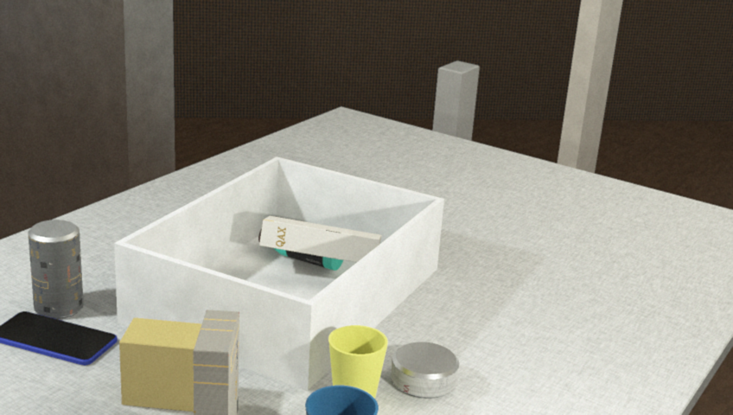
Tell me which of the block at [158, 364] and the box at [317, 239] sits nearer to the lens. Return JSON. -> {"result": "block"}
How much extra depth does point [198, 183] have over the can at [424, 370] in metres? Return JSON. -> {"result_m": 0.60}
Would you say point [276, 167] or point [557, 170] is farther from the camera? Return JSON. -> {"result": "point [557, 170]"}
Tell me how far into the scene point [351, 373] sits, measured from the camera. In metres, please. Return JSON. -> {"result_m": 1.18}
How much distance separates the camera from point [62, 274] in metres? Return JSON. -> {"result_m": 1.34}
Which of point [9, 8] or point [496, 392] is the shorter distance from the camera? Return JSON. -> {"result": "point [496, 392]"}
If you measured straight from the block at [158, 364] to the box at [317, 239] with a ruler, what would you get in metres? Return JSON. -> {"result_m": 0.38}
